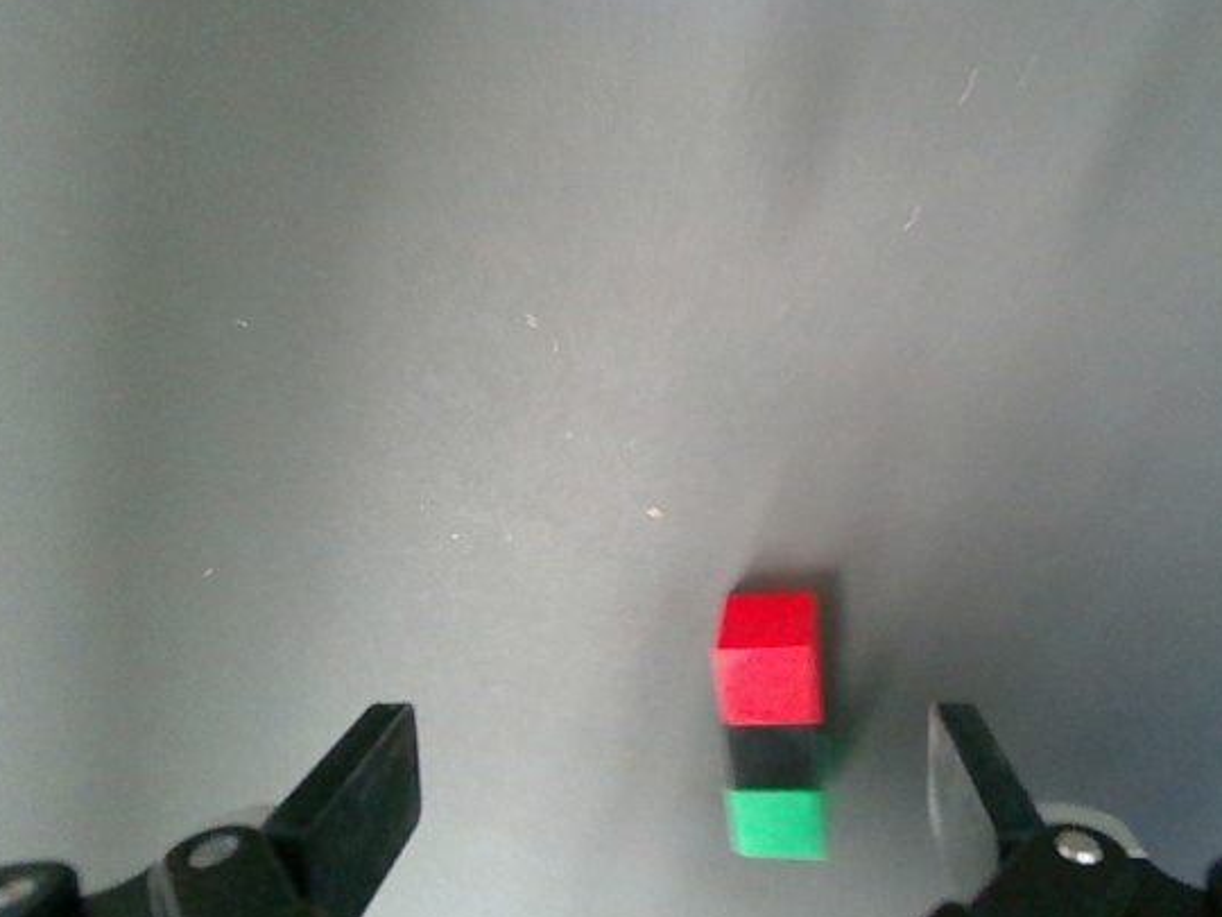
Q1. On the screen, to get to the green cube at (781, 825), which vertical direction does the red cube at (766, 650) need to take?
A1. down

Q2. Can you confirm whether the green cube at (781, 825) is narrower than 26 mm? Return a boolean.
A2. false

Q3. Robot gripper fingers open to 22 mm: is the red cube at (766, 650) narrow enough to fit between them? Return a boolean.
A3. false

